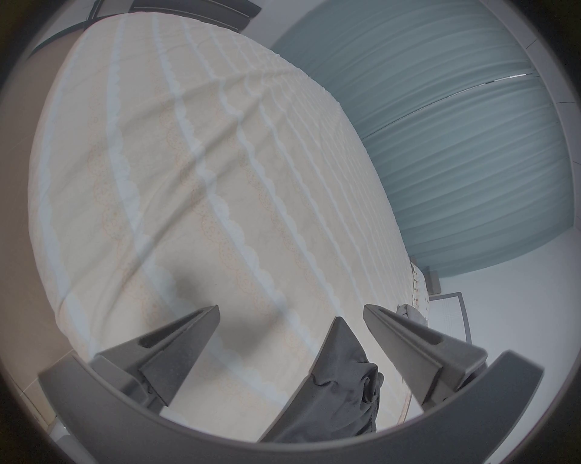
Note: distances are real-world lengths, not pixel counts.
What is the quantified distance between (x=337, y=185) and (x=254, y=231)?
0.271 m

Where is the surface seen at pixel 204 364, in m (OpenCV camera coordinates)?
(-0.067, 0.104, 0.090)

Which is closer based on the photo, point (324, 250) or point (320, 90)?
point (324, 250)

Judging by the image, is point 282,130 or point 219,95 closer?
point 219,95

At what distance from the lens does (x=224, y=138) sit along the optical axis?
0.162 meters

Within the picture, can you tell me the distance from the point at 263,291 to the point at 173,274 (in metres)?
0.085

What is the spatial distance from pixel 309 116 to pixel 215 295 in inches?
19.03

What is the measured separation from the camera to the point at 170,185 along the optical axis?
11.0 cm

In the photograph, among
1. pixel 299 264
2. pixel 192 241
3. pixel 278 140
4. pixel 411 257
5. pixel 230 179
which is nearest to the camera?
pixel 192 241

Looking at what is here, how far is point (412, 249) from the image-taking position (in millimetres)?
1421

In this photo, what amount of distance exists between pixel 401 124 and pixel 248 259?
5.416ft

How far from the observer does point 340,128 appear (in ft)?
2.036

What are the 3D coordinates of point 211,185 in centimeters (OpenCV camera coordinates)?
(-7.7, -4.7, 14.1)

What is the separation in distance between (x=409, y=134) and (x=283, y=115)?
56.11 inches

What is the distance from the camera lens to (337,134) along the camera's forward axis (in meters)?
0.540

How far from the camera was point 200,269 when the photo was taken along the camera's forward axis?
0.116 meters

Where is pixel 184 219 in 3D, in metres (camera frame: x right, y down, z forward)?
(-0.088, -0.011, 0.116)

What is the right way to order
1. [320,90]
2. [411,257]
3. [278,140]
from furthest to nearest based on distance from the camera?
1. [411,257]
2. [320,90]
3. [278,140]

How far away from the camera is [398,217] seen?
137.7 cm

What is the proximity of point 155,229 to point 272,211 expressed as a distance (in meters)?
0.127

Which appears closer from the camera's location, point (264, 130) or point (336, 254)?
point (264, 130)

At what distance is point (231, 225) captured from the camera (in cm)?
14.8

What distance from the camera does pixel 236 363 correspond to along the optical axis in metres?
0.108
